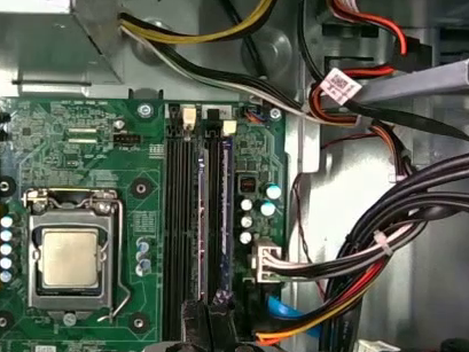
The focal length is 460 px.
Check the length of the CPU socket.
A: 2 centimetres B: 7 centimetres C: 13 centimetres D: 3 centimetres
B: 7 centimetres
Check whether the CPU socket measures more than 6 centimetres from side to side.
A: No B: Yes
A: No
